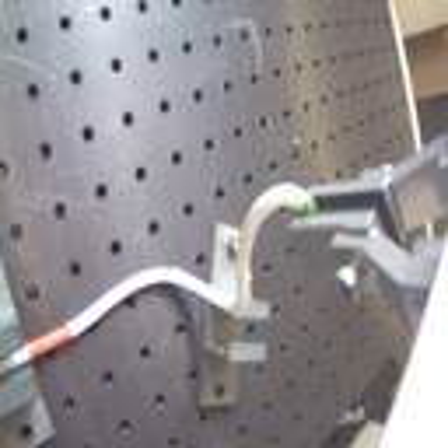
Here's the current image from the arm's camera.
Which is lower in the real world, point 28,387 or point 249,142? point 249,142
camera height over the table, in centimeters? approx. 19.6 cm
